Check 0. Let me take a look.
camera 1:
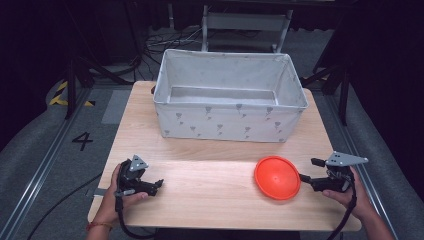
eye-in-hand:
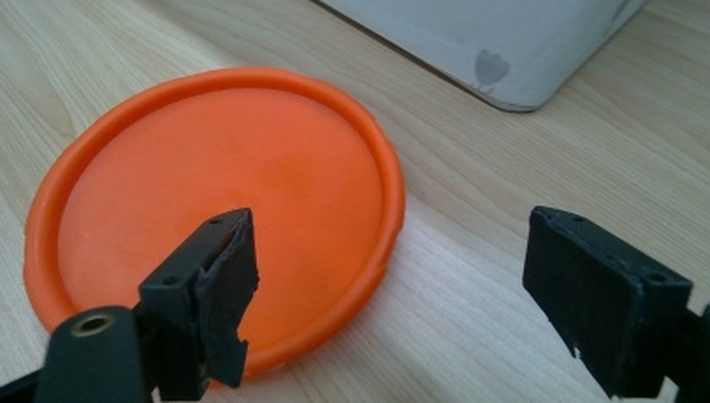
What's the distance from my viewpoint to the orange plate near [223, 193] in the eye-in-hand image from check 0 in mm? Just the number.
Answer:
175
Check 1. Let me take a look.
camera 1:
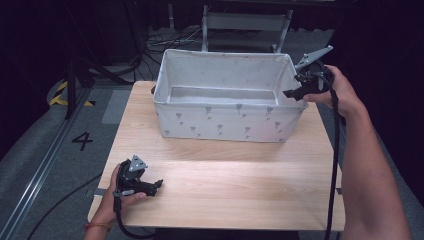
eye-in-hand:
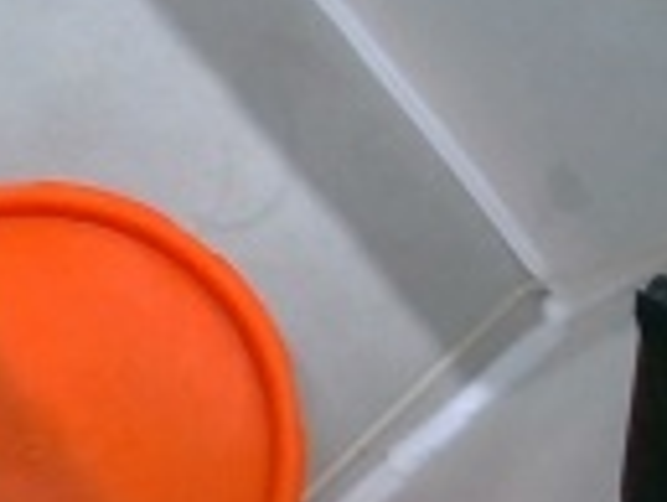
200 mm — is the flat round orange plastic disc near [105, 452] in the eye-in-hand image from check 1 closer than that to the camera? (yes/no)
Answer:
No
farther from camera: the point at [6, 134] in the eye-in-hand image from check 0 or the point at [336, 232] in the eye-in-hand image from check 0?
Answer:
point at [6, 134] in the eye-in-hand image from check 0
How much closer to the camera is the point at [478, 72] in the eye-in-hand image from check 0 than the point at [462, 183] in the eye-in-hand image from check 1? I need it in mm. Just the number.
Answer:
202
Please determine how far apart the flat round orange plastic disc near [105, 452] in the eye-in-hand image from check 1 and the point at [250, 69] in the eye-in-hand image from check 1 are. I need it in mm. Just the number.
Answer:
148
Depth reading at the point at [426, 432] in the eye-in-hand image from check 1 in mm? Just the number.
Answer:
368
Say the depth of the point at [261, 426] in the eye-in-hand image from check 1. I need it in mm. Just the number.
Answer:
324
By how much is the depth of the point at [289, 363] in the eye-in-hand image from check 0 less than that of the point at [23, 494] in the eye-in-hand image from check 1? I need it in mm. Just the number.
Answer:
150
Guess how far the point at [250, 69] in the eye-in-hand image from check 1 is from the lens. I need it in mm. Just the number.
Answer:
388
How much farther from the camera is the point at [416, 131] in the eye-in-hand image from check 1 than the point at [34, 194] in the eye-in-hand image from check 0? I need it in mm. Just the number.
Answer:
227
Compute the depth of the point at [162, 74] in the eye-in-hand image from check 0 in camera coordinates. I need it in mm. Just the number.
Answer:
225
